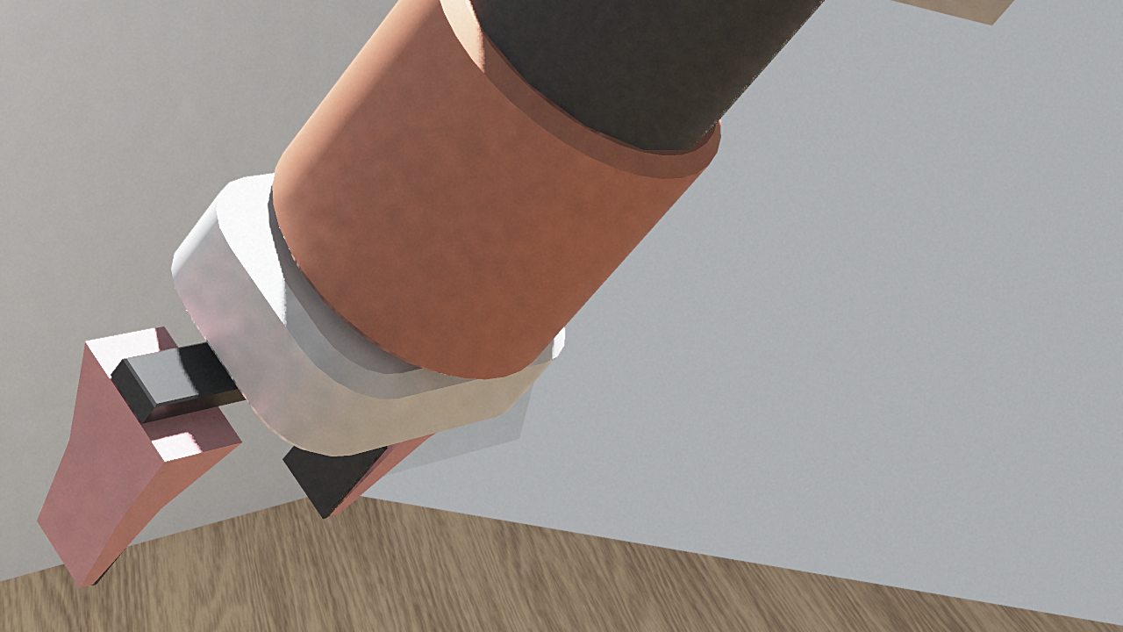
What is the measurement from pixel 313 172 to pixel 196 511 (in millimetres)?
3681

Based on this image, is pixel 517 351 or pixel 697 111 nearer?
pixel 697 111

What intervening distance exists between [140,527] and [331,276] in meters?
0.07

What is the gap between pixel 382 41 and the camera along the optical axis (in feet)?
1.60

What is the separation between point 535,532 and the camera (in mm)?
4516

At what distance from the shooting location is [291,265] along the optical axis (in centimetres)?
50.4

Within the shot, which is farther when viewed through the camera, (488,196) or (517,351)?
(517,351)

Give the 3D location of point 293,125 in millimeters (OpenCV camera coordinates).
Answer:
(-406, -289, 3995)

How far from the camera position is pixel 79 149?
3.57 m

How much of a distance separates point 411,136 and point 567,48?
0.04 m

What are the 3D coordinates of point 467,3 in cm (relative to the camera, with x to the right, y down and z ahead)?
(-1.7, -5.6, 47.3)

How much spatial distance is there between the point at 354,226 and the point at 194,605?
3413 mm

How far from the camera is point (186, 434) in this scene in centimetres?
50.3

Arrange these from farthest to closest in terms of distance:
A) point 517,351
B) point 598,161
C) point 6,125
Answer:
point 6,125, point 517,351, point 598,161

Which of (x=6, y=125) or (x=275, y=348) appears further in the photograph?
(x=6, y=125)

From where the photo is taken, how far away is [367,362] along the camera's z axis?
498 mm

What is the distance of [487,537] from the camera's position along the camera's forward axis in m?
4.43

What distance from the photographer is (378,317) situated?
0.49 meters

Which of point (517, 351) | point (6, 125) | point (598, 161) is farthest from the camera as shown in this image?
point (6, 125)

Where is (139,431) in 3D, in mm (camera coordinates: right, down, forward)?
(-80, 22, 499)

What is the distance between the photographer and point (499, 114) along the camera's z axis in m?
0.47

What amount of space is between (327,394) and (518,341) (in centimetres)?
3.8

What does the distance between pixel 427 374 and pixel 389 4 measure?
11.963ft
